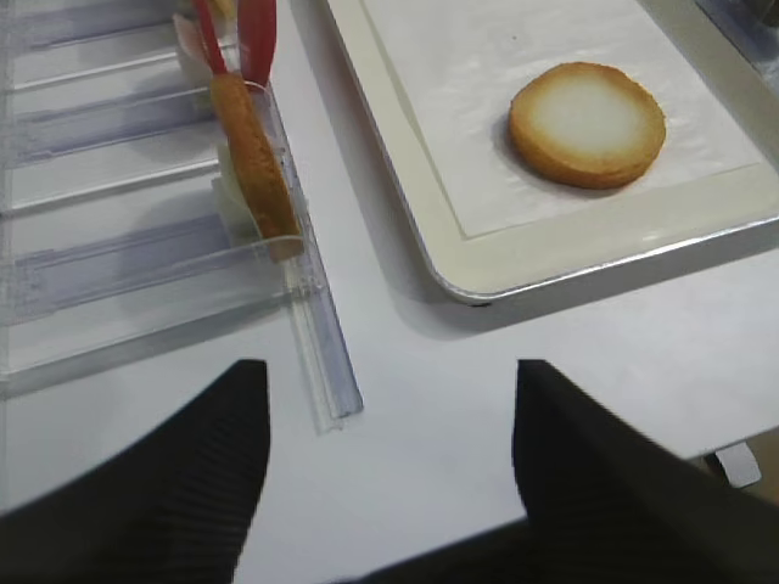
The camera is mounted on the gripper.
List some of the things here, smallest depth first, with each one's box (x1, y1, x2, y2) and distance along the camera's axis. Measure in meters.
red utensil: [194, 0, 304, 262]; 0.270 m
red utensil: [239, 0, 278, 88]; 0.349 m
metal baking tray: [327, 0, 779, 305]; 0.360 m
round golden cookie: [510, 62, 666, 189]; 0.381 m
white parchment paper: [363, 0, 762, 237]; 0.426 m

